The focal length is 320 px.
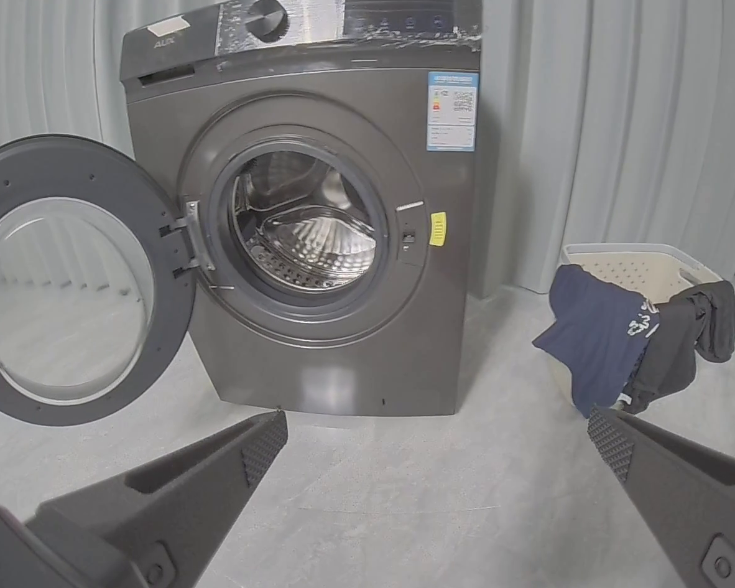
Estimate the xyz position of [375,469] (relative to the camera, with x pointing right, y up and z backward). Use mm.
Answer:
(6, -373, -658)

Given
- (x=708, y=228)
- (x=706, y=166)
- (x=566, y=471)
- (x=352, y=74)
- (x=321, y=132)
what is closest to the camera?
(x=352, y=74)

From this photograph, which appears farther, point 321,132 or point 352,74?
point 321,132

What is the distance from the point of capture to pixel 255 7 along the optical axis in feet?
1.104

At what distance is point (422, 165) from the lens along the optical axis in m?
0.435

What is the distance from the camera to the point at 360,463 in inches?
26.57

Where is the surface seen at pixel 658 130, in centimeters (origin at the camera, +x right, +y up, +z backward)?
(96.3, 53.4, -72.1)

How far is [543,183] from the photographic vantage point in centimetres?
92.0

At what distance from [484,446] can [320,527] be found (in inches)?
14.92

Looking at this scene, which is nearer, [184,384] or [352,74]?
[352,74]

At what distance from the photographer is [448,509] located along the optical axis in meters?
0.561

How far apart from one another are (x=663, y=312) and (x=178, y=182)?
94.7 centimetres

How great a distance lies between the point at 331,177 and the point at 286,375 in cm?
46.1

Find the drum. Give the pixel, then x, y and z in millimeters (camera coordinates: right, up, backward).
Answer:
(306,226), at (-164, 173, -846)

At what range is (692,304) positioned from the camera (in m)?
0.471

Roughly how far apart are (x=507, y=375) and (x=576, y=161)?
753mm

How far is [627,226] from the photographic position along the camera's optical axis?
37.07 inches

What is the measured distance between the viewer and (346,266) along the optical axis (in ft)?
2.609
